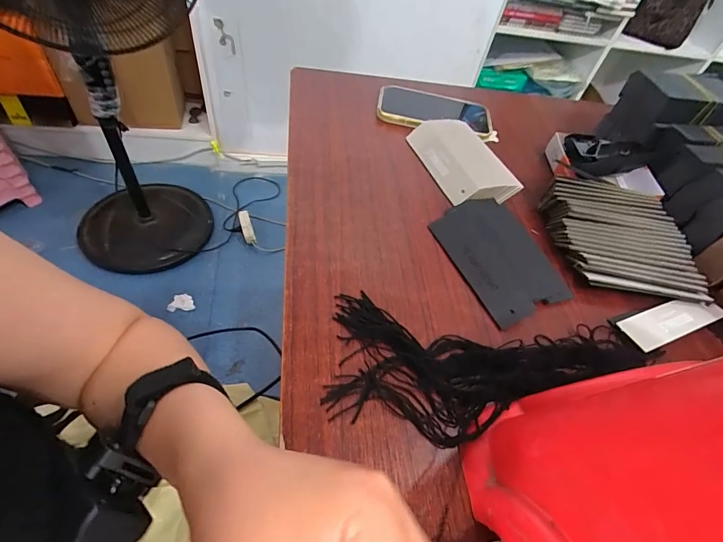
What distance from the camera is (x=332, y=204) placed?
1.239ft

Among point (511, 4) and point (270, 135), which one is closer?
point (511, 4)

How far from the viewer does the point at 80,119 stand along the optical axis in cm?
136.3

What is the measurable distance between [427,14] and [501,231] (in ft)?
2.56

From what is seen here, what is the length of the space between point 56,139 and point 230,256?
82.6 cm

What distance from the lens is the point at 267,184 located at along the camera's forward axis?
60.30 inches

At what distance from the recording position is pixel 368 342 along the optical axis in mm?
288

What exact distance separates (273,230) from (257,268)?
8.17 inches

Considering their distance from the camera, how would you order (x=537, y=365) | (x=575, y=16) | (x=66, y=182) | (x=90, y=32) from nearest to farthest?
(x=537, y=365)
(x=90, y=32)
(x=575, y=16)
(x=66, y=182)

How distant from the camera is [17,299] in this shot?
0.619 feet

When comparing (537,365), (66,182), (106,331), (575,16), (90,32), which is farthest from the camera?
(66,182)

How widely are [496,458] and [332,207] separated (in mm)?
257

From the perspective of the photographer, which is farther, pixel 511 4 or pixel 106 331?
pixel 511 4

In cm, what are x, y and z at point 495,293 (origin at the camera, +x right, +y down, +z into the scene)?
(11.8, 2.0, 32.8)

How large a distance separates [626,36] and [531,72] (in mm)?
291

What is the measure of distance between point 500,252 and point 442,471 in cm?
20.6

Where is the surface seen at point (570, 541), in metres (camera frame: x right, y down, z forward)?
(0.099, 0.127, 0.175)

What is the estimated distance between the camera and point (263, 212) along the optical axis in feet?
4.63

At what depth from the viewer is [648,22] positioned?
123.9cm

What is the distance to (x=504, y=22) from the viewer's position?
1148mm

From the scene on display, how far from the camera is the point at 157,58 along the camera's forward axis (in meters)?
1.30

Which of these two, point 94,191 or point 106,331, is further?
point 94,191

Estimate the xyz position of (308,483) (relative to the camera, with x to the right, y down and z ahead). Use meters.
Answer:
(-0.017, 0.069, 0.121)
